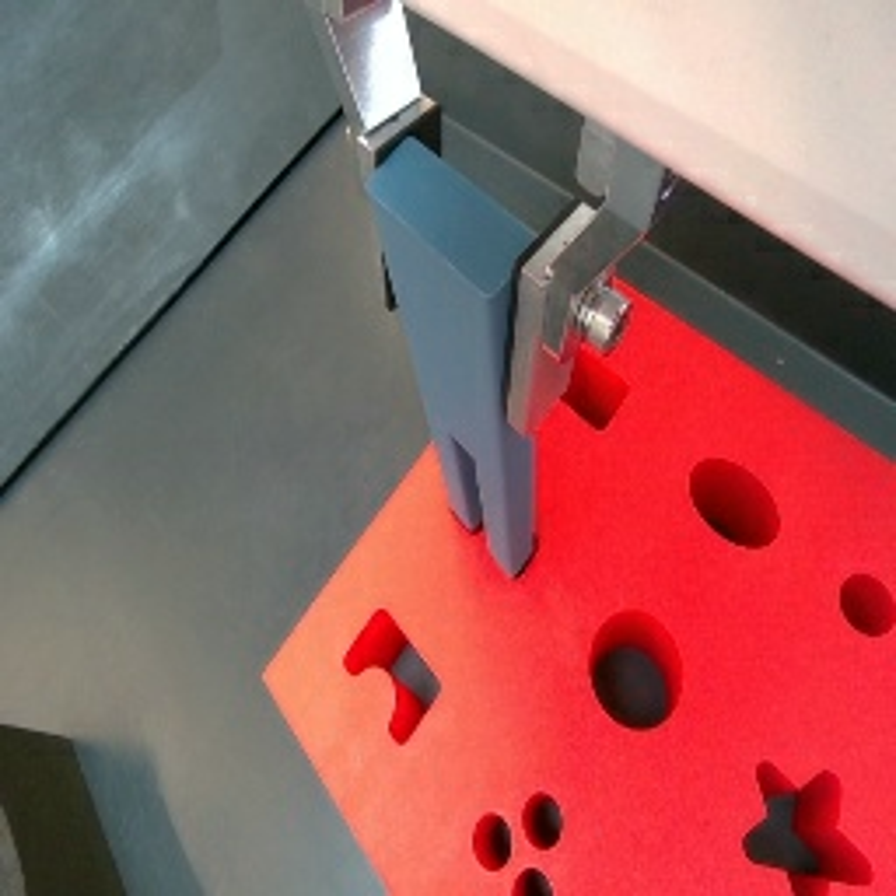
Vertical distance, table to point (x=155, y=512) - 0 millimeters
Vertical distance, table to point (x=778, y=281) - 18 millimeters
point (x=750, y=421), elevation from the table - 49 millimeters
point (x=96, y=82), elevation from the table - 83 millimeters
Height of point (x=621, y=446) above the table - 49 millimeters
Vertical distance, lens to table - 281 millimeters
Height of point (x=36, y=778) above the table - 31 millimeters
